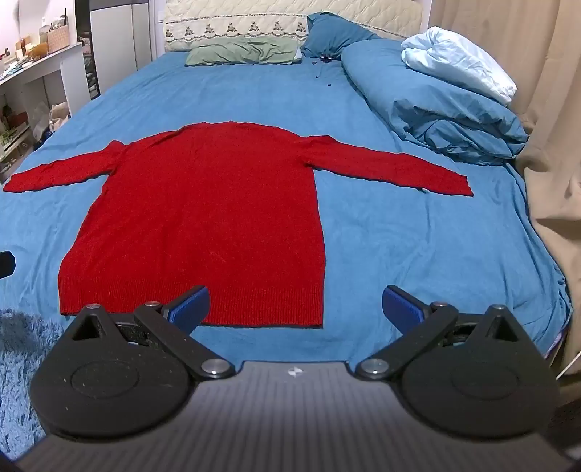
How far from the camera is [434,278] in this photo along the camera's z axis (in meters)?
0.41

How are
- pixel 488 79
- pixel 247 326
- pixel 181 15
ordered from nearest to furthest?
pixel 247 326 → pixel 488 79 → pixel 181 15

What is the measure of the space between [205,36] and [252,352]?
1.88 metres

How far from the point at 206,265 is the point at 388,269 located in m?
0.29

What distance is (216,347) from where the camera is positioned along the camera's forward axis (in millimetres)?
313

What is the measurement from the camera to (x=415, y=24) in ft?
4.48

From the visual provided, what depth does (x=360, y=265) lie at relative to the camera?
426mm

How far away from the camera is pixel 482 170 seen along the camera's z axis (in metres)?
0.69

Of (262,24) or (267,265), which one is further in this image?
(262,24)

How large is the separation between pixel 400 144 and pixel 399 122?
7.3 centimetres

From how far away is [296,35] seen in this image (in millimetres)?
1432

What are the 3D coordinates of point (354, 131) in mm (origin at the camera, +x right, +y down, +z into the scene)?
(188, -318, 785)

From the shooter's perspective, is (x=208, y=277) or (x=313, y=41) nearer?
(x=208, y=277)

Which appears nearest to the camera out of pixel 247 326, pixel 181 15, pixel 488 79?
pixel 247 326

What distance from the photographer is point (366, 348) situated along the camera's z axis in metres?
0.32

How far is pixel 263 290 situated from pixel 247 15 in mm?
1801

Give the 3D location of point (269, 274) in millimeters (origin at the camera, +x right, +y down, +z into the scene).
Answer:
(-37, 59, 398)

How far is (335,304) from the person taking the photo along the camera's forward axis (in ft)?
1.22

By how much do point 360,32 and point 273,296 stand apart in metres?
1.80

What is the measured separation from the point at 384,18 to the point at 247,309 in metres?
2.02

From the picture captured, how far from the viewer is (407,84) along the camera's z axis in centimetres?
72.8

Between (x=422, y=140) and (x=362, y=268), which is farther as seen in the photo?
(x=422, y=140)

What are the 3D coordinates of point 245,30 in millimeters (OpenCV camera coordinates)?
(-321, -1334, 1380)
